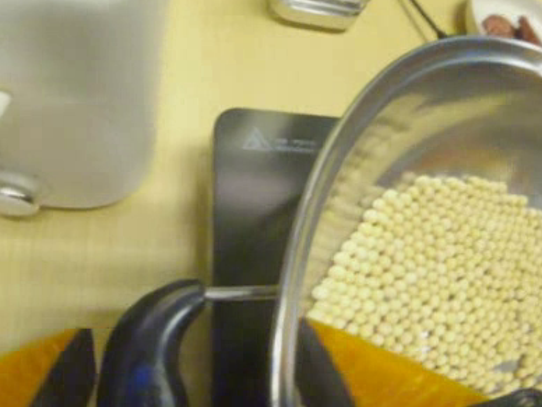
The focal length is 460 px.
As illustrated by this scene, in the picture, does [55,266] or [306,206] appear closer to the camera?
[306,206]

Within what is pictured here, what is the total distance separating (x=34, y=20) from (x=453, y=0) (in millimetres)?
459

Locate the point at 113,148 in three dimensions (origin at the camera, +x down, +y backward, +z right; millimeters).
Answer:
(-24, -171, -63)

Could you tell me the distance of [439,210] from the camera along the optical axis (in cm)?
22.7

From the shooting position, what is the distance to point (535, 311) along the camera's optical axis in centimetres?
22.0

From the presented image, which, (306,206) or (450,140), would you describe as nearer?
(306,206)

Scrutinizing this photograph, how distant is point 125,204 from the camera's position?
0.790ft

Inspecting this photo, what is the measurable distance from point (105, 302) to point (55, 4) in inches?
7.07

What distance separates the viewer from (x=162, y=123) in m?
0.26

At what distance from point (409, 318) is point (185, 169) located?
15.6 cm

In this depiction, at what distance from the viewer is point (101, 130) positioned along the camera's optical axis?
0.15 metres

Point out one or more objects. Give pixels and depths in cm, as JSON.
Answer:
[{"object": "steel pot", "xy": [493, 116], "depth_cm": 21.6}, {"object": "black induction cooktop", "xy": [268, 171], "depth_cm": 21.4}, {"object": "white toaster", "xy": [18, 18], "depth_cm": 8.9}]

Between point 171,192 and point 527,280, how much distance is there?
218mm

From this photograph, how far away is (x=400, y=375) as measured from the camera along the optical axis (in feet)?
0.37

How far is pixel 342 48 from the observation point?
1.091 feet

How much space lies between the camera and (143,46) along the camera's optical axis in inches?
4.93

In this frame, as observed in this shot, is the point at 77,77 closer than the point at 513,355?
Yes

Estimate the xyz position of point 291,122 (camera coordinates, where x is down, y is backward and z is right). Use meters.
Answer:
(-0.047, -0.226, 0.011)
